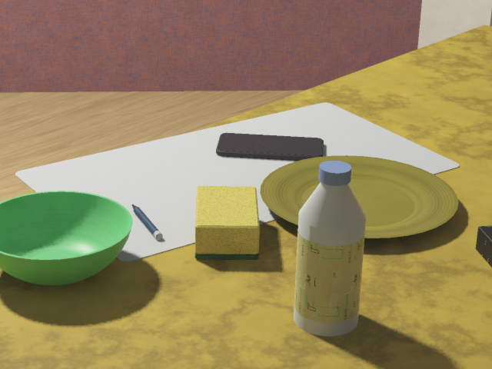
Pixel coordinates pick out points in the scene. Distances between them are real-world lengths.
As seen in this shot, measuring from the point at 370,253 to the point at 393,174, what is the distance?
0.200 m

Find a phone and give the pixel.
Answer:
(269, 147)

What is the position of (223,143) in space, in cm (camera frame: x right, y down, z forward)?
(-3.0, -5.5, 150.7)

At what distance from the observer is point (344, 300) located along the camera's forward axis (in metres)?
1.074

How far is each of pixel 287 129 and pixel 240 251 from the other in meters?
0.400

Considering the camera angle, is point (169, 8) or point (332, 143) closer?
point (332, 143)

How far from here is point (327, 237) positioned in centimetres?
104.4

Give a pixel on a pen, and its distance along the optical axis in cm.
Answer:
(147,222), 128.4 cm

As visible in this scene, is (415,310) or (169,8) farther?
(169,8)

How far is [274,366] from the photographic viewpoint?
1037mm

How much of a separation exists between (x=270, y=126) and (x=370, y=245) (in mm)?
375

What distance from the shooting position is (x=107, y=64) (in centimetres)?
410.5

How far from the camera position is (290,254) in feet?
4.073

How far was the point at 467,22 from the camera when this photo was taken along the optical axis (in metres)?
4.020

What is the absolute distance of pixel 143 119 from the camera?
3.899m

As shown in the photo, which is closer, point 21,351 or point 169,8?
point 21,351

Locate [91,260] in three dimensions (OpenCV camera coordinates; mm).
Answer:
(-154, 76, 1122)

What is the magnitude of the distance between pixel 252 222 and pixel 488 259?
262 mm

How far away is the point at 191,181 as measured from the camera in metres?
1.410
